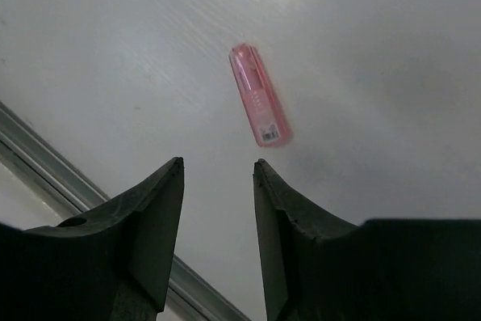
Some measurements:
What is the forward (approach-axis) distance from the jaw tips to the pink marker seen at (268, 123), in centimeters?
8.3
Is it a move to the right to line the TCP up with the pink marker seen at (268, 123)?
yep
